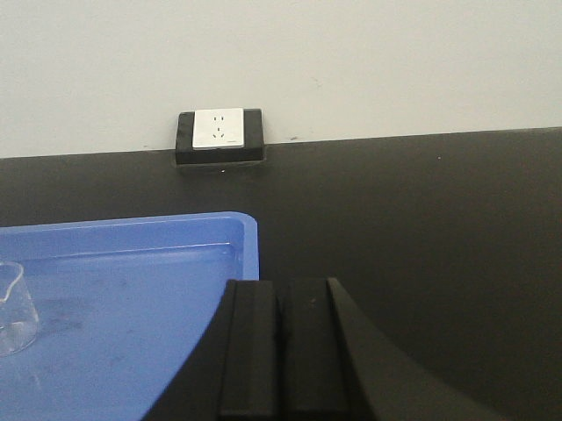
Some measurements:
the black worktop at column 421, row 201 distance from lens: 55.4 centimetres
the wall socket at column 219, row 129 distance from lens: 71.6 centimetres
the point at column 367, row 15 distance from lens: 72.2 centimetres
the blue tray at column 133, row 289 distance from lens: 40.8 centimetres
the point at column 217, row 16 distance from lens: 71.8 centimetres
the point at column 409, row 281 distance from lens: 41.4 centimetres
